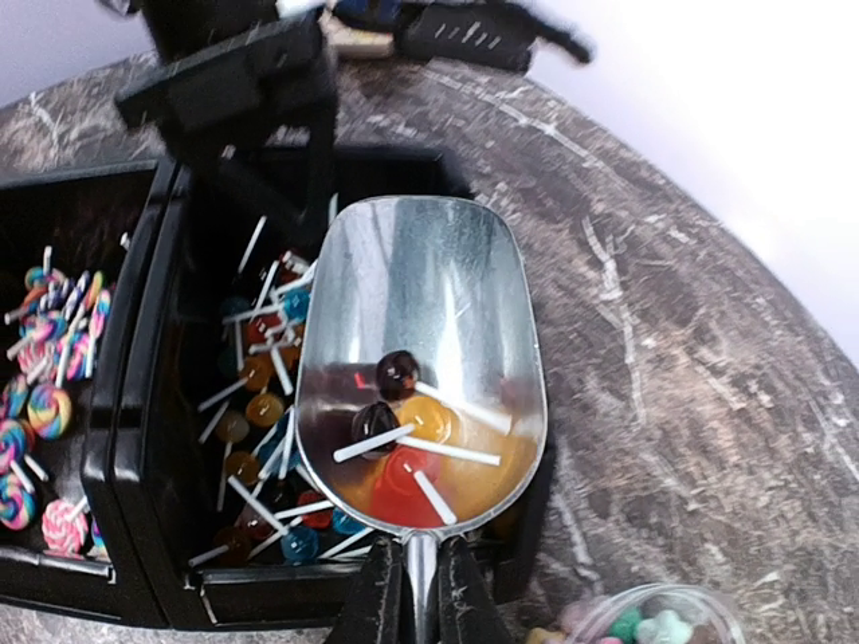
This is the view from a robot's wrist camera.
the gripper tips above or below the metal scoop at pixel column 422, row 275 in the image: below
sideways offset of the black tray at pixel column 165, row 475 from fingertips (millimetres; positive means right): -72
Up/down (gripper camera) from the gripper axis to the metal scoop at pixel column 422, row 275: up
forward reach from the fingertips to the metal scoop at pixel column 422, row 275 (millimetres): 63
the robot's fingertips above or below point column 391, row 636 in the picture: above
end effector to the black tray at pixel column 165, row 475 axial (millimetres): 21
